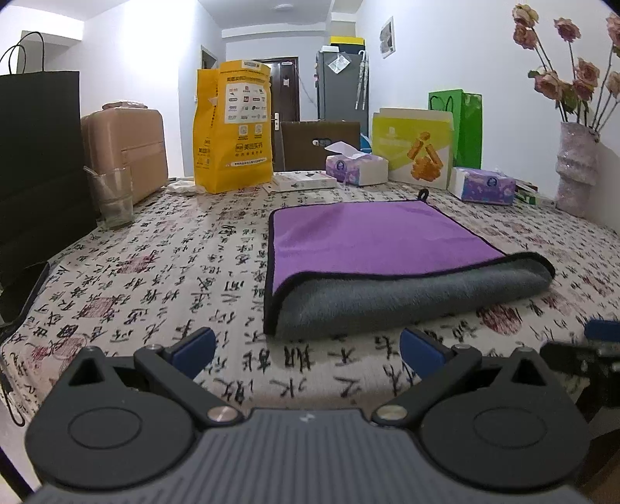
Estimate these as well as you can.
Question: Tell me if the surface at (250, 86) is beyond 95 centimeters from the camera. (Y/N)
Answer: N

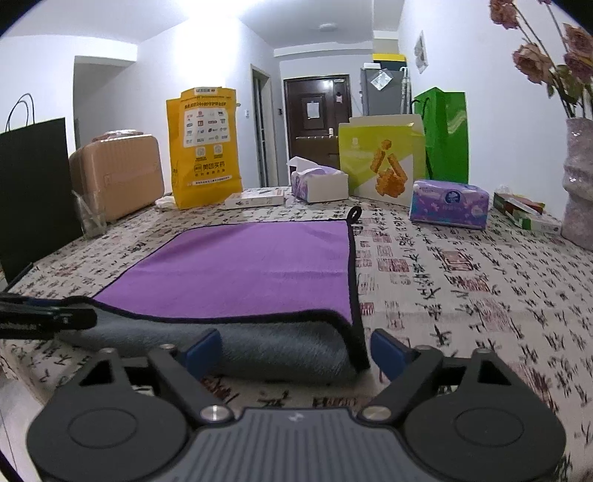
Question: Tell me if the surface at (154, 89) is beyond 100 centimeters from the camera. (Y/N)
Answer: Y

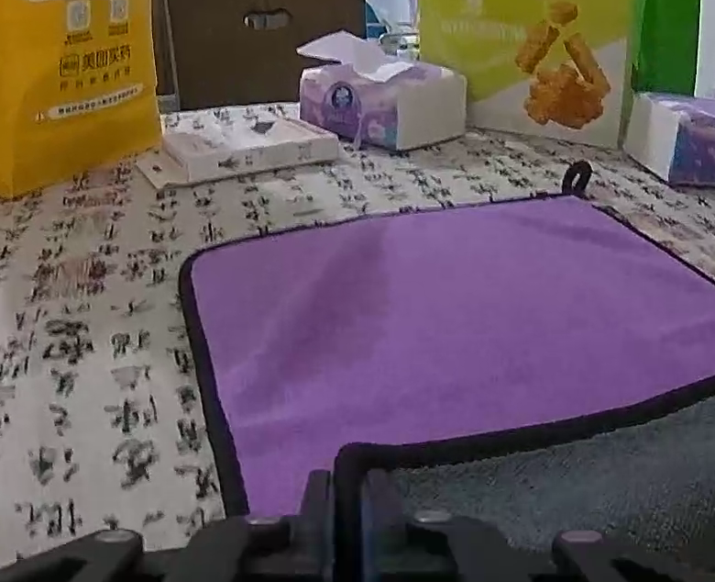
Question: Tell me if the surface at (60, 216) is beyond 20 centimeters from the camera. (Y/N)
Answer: Y

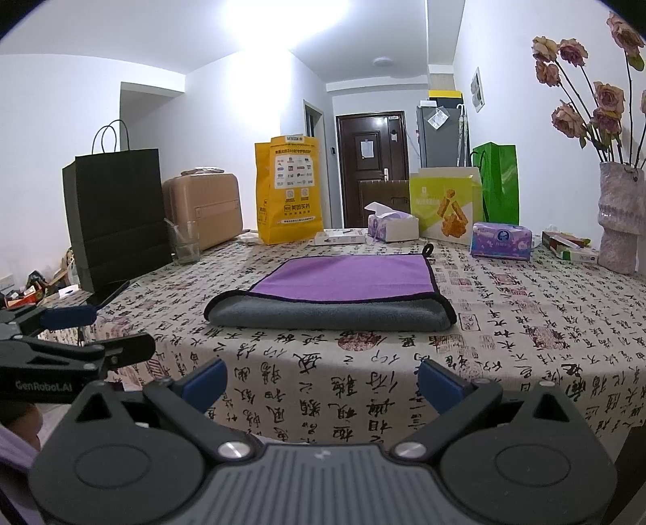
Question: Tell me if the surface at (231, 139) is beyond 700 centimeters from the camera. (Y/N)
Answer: N

